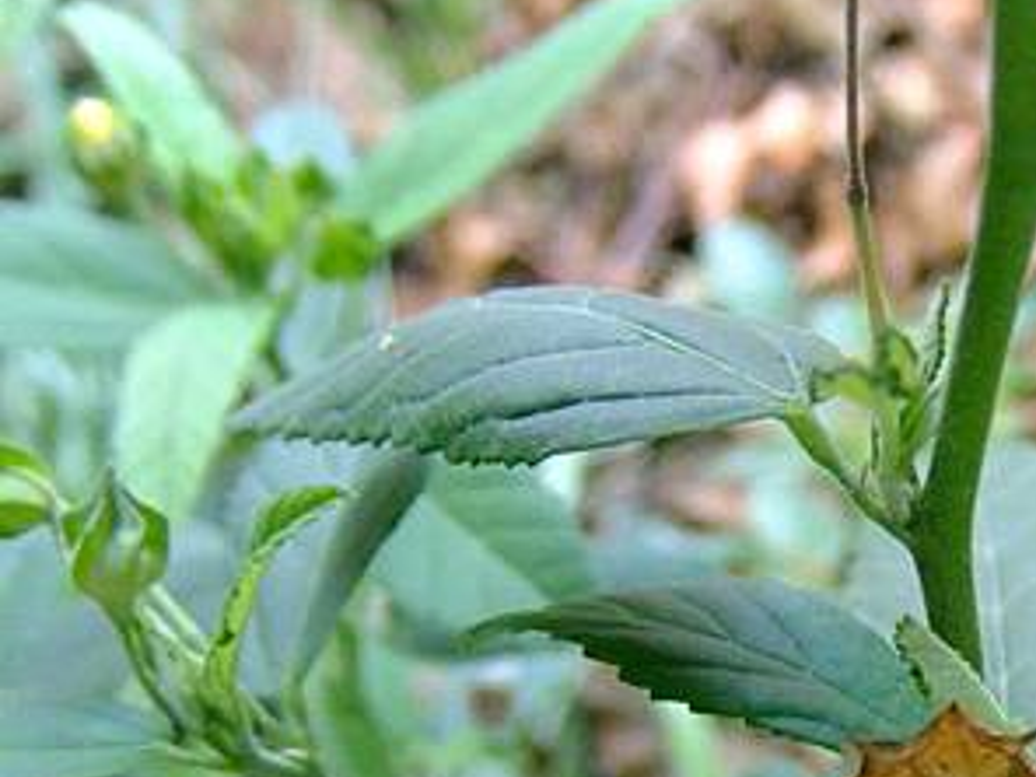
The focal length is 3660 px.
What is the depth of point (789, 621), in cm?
13.3
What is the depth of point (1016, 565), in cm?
15.6
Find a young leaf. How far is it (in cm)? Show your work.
Pixel: (551, 376)
Edge pixels: (243, 418), (838, 355)
Span in the image = sqrt((838 - 243)**2 + (418 - 355)**2) = 598 px
Real span ~ 2.1 cm
Distance from the camera = focal length * real span / span in the image = 3660 * 2.1 / 598 = 12.9 cm
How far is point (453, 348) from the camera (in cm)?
12.8
